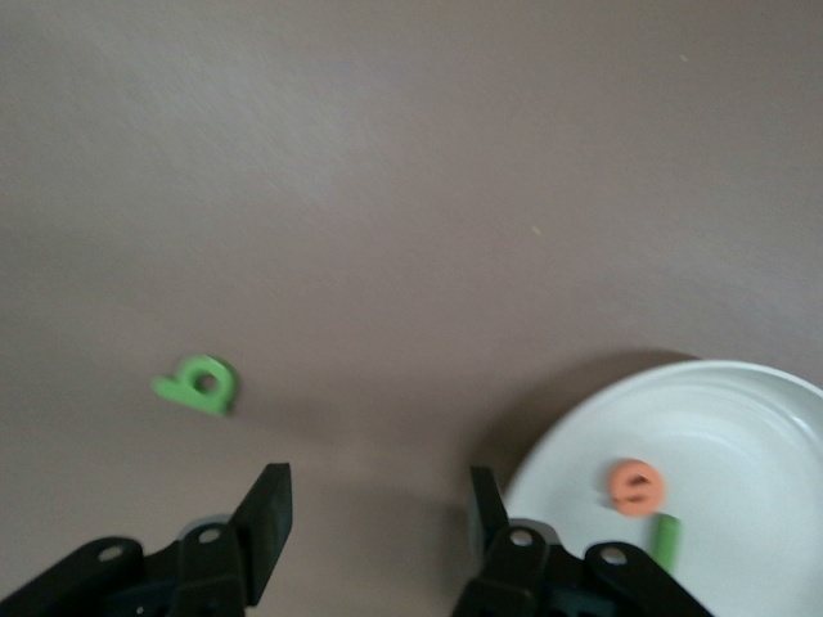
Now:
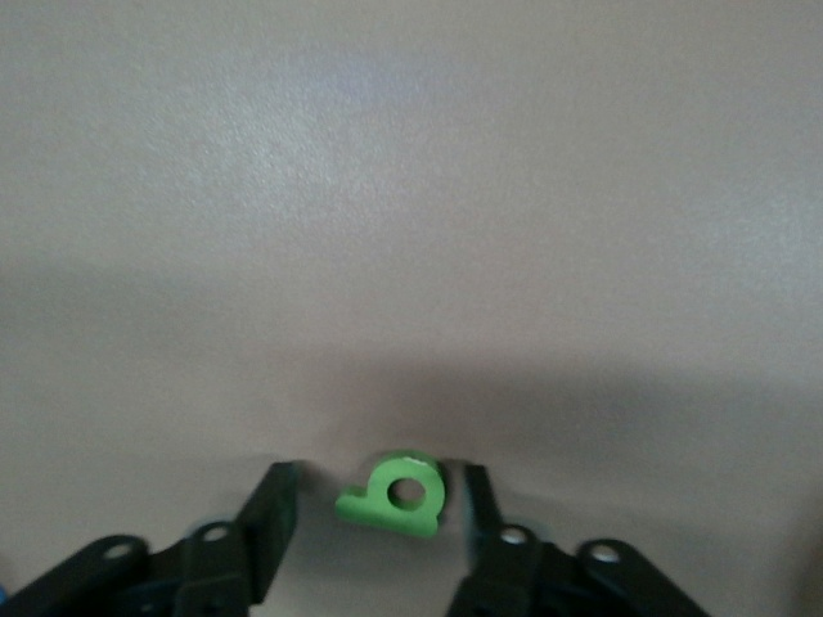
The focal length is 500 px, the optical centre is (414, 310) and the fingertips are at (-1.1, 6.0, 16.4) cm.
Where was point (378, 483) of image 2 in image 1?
[186, 373]
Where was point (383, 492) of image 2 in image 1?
[189, 379]
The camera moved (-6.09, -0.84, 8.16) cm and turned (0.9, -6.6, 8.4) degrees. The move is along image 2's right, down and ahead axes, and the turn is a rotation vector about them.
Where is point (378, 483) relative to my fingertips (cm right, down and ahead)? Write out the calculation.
Match in image 1: (186, 373)
Lens distortion: small
With the camera's turn undone = (186, 373) rotated by (-0.9, 6.6, -8.4) degrees = (263, 405)
Disparity in x = 263 − 378 = -115 px
Pixels from centre = 263 − 414 = -151 px
Depth = (focal length × move right − pixels from centre × move ahead) / disparity = (500 × (-6.09) − (-151) × 8.16) / (-115) = (-3045 − (-1232.16)) / (-115) = -1812.84 / (-115) = 15.8 cm
Right of the camera = (x − centre x) × depth / focal length = (378 − 414) × 15.8 / 500 = -1.1 cm
Down from the camera = (y − centre y) × depth / focal length = (483 − 310) × 15.8 / 500 = 5.5 cm
From the fingertips = (right, down, depth) − fingertips = (-1.1, 5.5, 15.8) − (-1.1, 6.0, 16.4) = (0.0, -0.5, -0.6) cm
Between the fingers? yes
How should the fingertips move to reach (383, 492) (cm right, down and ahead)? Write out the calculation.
Match in image 1: (189, 379)
Lens distortion: small
With the camera's turn undone = (189, 379) rotated by (-0.9, 6.6, -8.4) degrees = (267, 411)
Disparity in x = 267 − 383 = -116 px
Pixels from centre = 267 − 414 = -147 px
Depth = (focal length × move right − pixels from centre × move ahead) / disparity = (500 × (-6.09) − (-147) × 8.16) / (-116) = (-3045 − (-1199.52)) / (-116) = -1845.48 / (-116) = 15.9 cm
Right of the camera = (x − centre x) × depth / focal length = (383 − 414) × 15.9 / 500 = -1.0 cm
Down from the camera = (y − centre y) × depth / focal length = (492 − 310) × 15.9 / 500 = 5.8 cm
From the fingertips = (right, down, depth) − fingertips = (-1.0, 5.8, 15.9) − (-1.1, 6.0, 16.4) = (0.1, -0.2, -0.5) cm
Between the fingers? yes
